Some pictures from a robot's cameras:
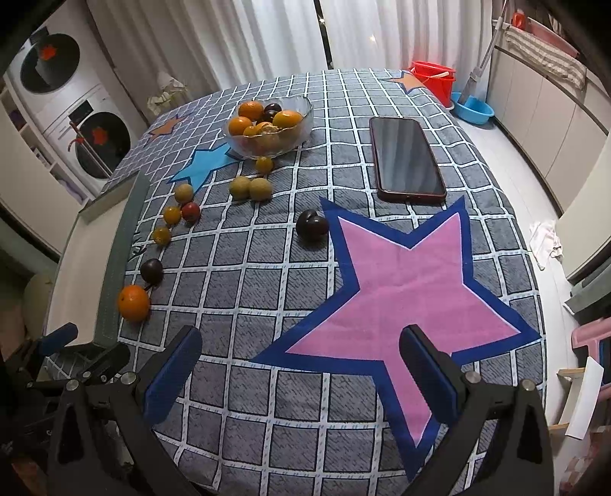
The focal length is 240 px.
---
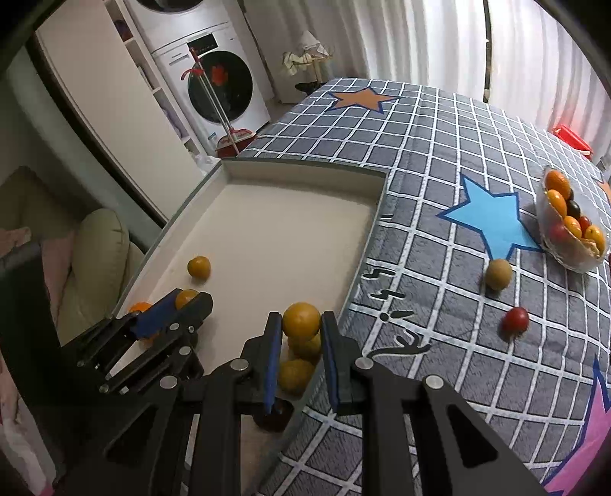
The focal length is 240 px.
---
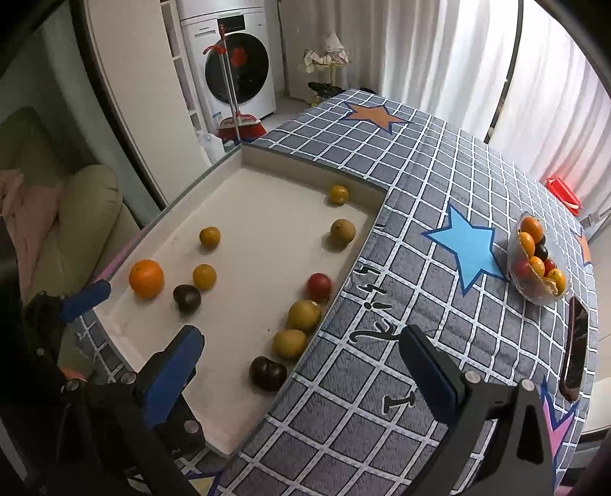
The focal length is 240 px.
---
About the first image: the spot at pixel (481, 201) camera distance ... 19.0 cm
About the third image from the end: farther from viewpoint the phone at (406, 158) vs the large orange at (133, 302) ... The phone
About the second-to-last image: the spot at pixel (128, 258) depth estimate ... 52.2 cm
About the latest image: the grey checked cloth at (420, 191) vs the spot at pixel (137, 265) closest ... The spot at pixel (137, 265)
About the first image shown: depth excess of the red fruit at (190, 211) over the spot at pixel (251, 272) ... 3.7 cm
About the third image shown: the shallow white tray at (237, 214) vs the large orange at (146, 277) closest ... The large orange
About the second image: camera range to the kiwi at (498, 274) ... 13.5 cm
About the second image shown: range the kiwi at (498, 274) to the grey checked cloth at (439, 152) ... 18.7 cm
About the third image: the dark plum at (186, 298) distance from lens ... 18.7 cm
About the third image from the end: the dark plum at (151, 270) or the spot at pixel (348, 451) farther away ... The dark plum at (151, 270)
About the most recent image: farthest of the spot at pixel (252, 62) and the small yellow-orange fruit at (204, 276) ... The spot at pixel (252, 62)
